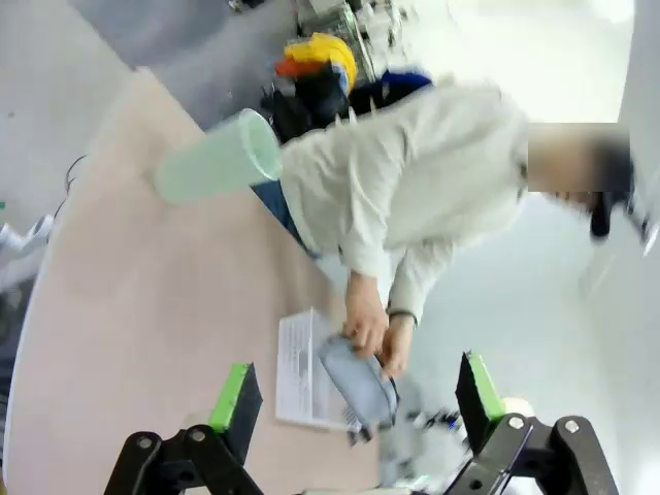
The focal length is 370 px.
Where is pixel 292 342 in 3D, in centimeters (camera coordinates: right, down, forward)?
(-7.2, 16.9, 69.1)

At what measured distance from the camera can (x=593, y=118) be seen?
9.827 ft

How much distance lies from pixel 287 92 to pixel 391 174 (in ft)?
5.945

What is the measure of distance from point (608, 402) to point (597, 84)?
334.9 centimetres

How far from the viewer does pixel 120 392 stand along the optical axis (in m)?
0.341

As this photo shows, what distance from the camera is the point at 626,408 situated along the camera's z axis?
2.325 meters

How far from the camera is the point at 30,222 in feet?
3.000

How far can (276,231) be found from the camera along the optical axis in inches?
31.24

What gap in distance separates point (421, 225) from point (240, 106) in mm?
1988

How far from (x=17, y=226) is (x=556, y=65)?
484.6 centimetres

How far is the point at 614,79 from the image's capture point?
9.779ft

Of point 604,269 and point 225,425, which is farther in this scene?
point 604,269

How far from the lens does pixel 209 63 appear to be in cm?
211.4

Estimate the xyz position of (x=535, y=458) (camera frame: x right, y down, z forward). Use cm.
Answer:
(5.7, 5.7, 8.2)

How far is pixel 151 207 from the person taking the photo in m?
0.451

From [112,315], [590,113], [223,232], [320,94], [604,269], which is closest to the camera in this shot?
[112,315]

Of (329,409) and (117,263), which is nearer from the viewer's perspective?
(117,263)

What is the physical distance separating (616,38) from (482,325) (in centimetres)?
396.7

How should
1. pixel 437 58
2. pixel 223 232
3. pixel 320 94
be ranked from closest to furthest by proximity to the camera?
pixel 223 232
pixel 320 94
pixel 437 58

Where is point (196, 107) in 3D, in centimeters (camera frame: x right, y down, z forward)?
(-76.1, -82.7, 192.6)

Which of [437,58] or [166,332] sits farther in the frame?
[437,58]

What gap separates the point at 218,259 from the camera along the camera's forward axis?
0.574m

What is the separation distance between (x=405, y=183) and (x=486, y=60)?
13.278 feet
